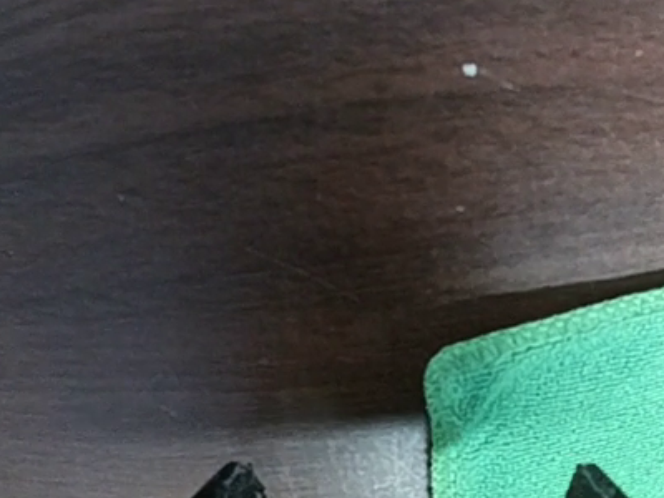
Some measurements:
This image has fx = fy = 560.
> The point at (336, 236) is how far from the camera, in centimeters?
11.0
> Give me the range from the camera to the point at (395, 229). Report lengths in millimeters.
109
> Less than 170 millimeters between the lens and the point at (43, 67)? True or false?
true
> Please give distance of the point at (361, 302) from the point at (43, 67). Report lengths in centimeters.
8.5
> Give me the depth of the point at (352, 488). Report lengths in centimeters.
12.0
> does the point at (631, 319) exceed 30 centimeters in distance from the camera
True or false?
false
